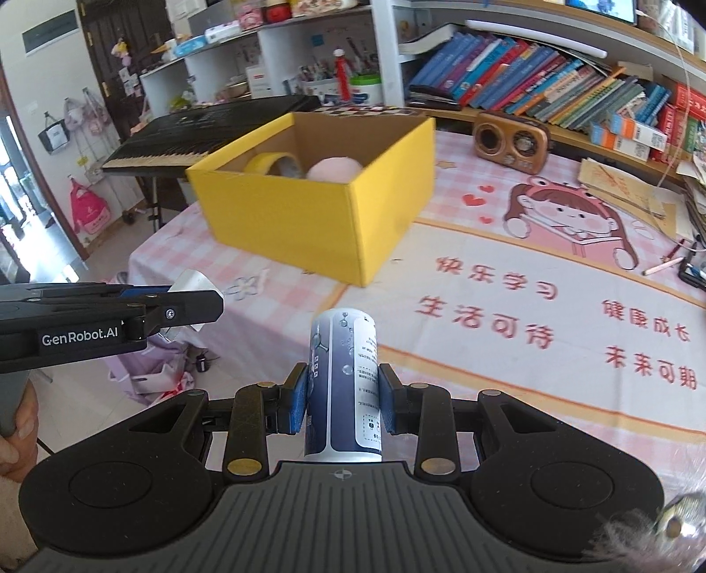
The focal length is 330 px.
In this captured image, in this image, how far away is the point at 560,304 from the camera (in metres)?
0.283

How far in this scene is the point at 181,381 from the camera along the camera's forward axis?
1.100 meters

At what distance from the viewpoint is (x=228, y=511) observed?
0.044 metres

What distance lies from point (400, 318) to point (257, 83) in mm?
987

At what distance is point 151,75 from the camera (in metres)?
1.066

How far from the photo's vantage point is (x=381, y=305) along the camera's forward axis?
31.9cm

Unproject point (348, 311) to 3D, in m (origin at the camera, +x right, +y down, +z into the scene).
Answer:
(0.003, 0.008, 0.143)

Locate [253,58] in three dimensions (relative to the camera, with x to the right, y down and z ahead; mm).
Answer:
(-346, -931, 1033)

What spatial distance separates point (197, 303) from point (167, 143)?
0.962 metres

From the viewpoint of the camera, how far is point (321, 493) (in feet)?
0.164

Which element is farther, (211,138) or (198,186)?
(211,138)

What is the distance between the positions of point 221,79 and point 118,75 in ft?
4.107

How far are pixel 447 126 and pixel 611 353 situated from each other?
2.028 feet

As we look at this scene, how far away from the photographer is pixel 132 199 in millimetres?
2261

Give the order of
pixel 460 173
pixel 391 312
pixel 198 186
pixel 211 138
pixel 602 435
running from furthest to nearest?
pixel 211 138 > pixel 460 173 > pixel 198 186 > pixel 391 312 > pixel 602 435

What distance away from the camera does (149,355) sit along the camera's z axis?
1.032 m

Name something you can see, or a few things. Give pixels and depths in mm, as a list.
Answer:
- pink plush (336, 170): 385 mm
- wooden radio (512, 141): 457 mm
- cartoon girl mat (569, 212): 388 mm
- yellow tape roll (274, 164): 441 mm

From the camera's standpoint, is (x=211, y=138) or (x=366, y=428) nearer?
(x=366, y=428)
